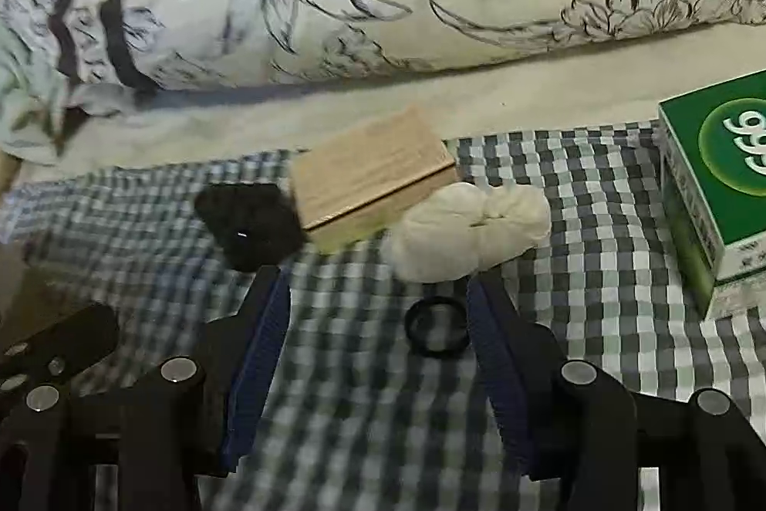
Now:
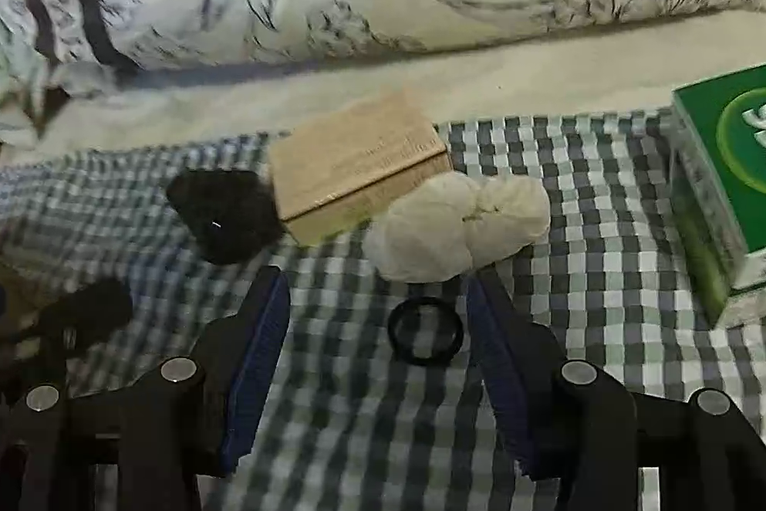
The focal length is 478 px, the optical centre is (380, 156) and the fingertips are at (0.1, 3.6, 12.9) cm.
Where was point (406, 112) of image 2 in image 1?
[417, 129]
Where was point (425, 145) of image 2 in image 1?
[435, 159]
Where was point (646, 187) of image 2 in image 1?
[639, 193]
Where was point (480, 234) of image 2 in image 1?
[487, 238]
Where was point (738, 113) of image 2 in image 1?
[718, 122]
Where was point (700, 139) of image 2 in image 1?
[681, 146]
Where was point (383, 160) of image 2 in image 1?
[396, 174]
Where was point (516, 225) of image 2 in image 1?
[520, 229]
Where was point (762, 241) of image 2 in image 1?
[738, 233]
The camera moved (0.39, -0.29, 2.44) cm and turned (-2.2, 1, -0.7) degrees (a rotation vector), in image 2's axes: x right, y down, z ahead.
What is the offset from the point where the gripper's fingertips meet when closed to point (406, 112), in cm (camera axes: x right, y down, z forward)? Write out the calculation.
In image 1: (417, 129)
Lens distortion: small
Corrected for the turn = (417, 129) rotated by (2.2, -1, 0.7) degrees = (409, 111)
Disparity in x = 409 − 406 = 3 px, too small to triangulate
Estimated depth ≈ 29.5 cm
Right of the camera = (x − centre x) × depth ÷ focal length = (406 − 380) × 29.5 ÷ 478 = 1.6 cm
Down from the camera = (y − centre y) × depth ÷ focal length = (112 − 156) × 29.5 ÷ 478 = -2.7 cm
Offset = (right, down, depth) − fingertips = (1.6, -2.7, 29.5) − (0.1, 3.6, 12.9) = (1.5, -6.3, 16.6) cm
Would closing now pinch that exact spot? no
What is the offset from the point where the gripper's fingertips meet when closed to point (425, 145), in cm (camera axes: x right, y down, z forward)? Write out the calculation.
In image 1: (435, 159)
Lens distortion: small
Corrected for the turn = (435, 159) rotated by (2.2, -1, 0.7) degrees = (427, 141)
Disparity in y = 141 − 145 = -4 px, too small to triangulate
Estimated depth ≈ 27.1 cm
Right of the camera = (x − centre x) × depth ÷ focal length = (425 − 380) × 27.1 ÷ 478 = 2.6 cm
Down from the camera = (y − centre y) × depth ÷ focal length = (145 − 156) × 27.1 ÷ 478 = -0.6 cm
Offset = (right, down, depth) − fingertips = (2.6, -0.6, 27.1) − (0.1, 3.6, 12.9) = (2.5, -4.2, 14.2) cm
Would closing now pinch that exact spot? no
